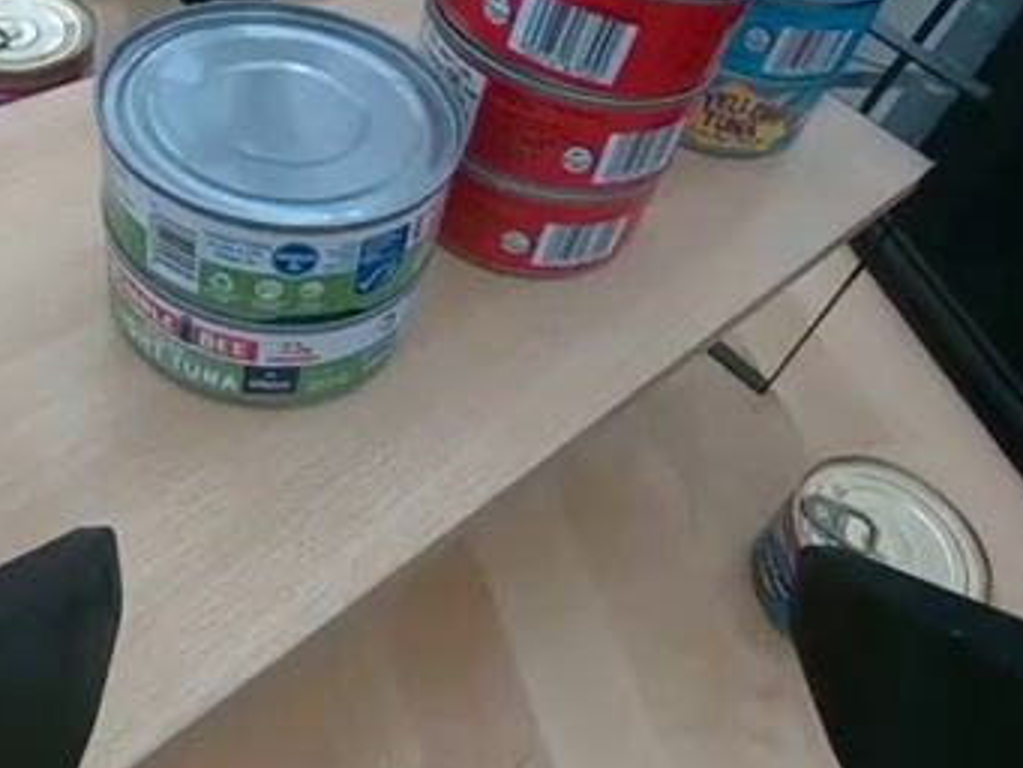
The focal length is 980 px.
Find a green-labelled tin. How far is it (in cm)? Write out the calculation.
Pixel: (241, 361)
Edges: (111, 312), (390, 353)
Apparent span = √((390 − 111)² + (353 − 312)²) = 282 px
Physical span ≈ 7.2 cm
Distance from the camera = focal length × physical span / apparent span = 980 × 7.2 / 282 = 25.0 cm
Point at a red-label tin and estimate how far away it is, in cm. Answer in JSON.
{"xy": [529, 232], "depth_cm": 27.9}
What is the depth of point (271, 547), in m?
0.224
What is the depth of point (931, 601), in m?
0.089
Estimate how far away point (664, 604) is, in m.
0.406
